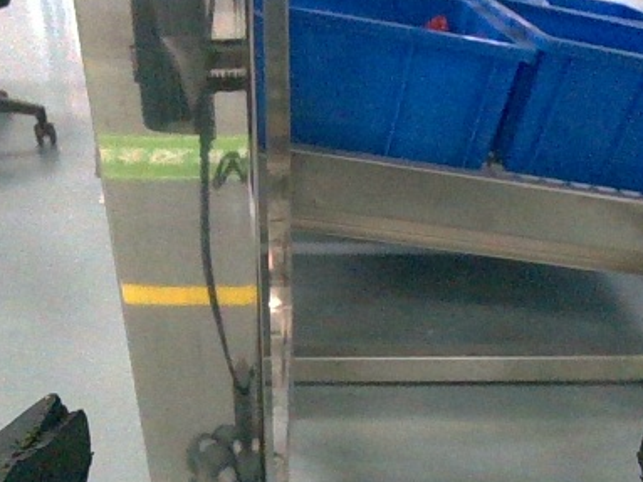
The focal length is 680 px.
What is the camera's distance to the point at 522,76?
2.790 ft

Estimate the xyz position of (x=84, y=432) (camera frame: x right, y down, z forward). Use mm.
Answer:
(-35, 28, 97)

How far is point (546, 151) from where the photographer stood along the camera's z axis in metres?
0.88

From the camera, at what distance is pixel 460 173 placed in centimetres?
82.5

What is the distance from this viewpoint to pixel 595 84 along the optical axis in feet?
2.73

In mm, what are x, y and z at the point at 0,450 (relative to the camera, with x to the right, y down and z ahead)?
(-39, 26, 80)

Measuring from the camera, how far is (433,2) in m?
1.08

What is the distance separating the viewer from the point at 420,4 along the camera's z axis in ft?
3.56

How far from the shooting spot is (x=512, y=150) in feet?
2.87

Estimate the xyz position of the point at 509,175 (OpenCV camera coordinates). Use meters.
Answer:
(0.236, -0.083, 0.862)

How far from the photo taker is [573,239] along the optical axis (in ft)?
2.87

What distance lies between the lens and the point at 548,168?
88.9 centimetres
